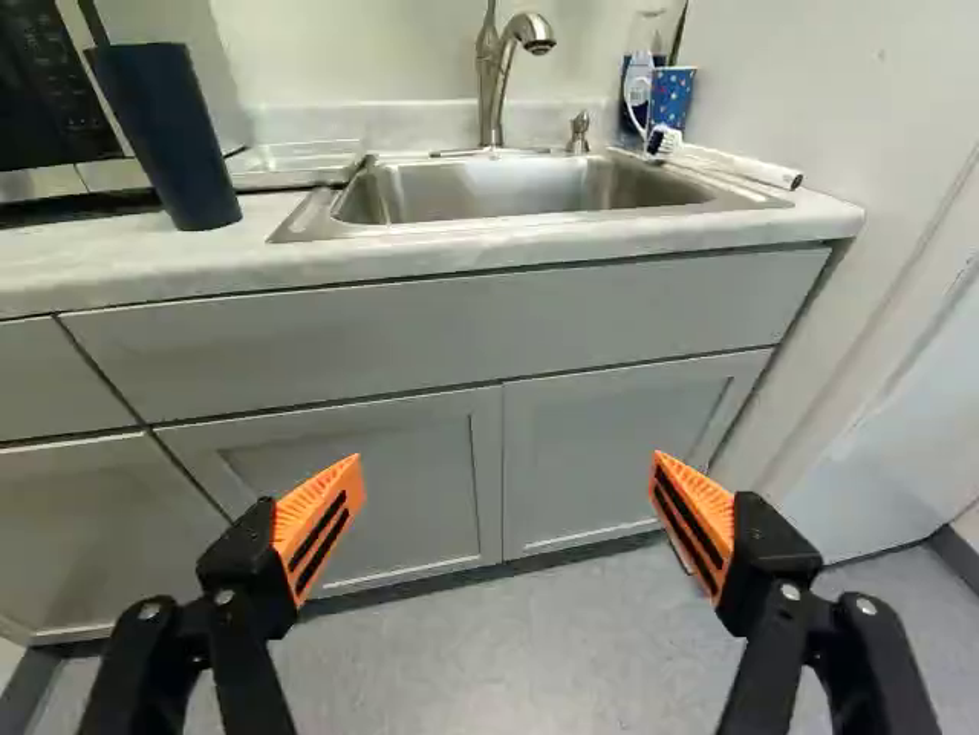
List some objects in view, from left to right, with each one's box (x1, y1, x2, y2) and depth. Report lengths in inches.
dark blue tumbler: [86, 43, 242, 230], 12.9 in
gray cabinet: [158, 387, 502, 596], 23.2 in
clear plastic tray: [225, 139, 366, 191], 27.4 in
stainless steel sink: [271, 149, 791, 242], 28.9 in
silver faucet: [476, 0, 557, 147], 26.2 in
gray cabinet: [503, 349, 771, 559], 25.3 in
clear plastic bottle: [620, 8, 665, 144], 30.3 in
blue polka dot cup: [647, 66, 698, 130], 27.9 in
white cleaning brush: [649, 124, 803, 191], 25.3 in

